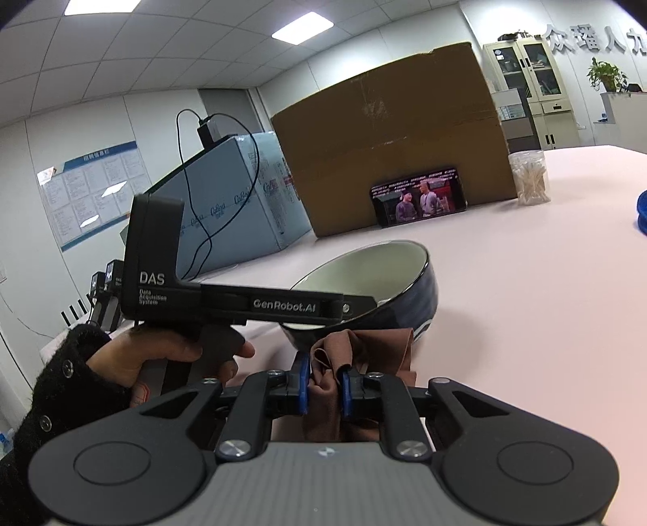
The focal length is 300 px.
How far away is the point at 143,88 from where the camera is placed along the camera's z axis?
8.121 ft

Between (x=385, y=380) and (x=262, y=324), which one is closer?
(x=385, y=380)

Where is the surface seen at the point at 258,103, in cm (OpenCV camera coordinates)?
(-109.7, -299.5, 422.8)

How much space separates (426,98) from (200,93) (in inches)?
164.33

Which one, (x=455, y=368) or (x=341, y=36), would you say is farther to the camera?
(x=341, y=36)

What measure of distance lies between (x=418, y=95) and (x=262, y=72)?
14.734 feet

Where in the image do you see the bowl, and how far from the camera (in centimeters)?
(409,299), 15.6 centimeters

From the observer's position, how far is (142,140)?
8.633ft

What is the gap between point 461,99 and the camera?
1.319ft

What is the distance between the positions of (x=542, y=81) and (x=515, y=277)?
3873mm

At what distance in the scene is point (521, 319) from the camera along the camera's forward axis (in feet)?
0.613

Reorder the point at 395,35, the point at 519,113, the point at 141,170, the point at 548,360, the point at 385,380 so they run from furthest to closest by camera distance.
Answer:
1. the point at 395,35
2. the point at 141,170
3. the point at 519,113
4. the point at 548,360
5. the point at 385,380

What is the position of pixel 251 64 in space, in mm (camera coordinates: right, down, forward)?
(-1011, -3038, 3234)

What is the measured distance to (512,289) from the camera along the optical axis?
0.225m

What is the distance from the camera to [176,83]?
9.191ft

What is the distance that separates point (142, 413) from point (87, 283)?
9.650ft

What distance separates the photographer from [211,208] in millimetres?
705

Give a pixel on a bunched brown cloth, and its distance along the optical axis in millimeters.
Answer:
(364, 344), 144 millimeters

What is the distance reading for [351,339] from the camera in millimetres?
139
